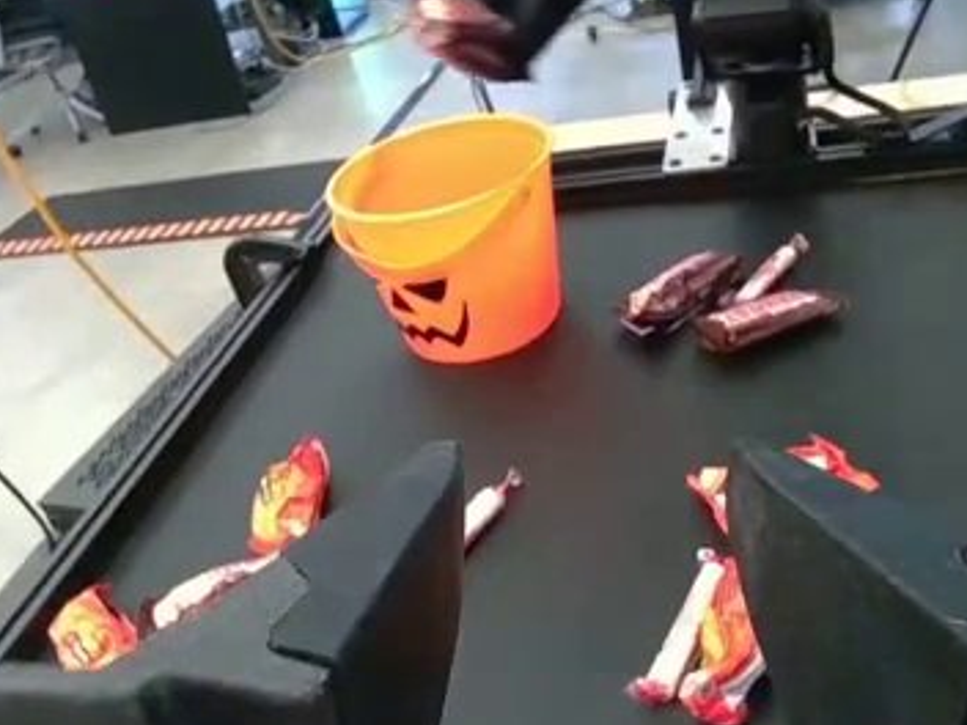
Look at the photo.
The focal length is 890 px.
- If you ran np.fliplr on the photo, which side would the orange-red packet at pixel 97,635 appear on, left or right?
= right
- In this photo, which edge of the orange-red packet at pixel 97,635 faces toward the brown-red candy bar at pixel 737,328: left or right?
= right
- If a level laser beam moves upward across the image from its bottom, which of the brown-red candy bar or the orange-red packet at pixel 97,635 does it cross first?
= the orange-red packet
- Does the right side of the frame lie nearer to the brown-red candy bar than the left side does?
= yes
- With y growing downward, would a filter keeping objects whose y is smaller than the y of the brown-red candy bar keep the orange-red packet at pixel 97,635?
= no
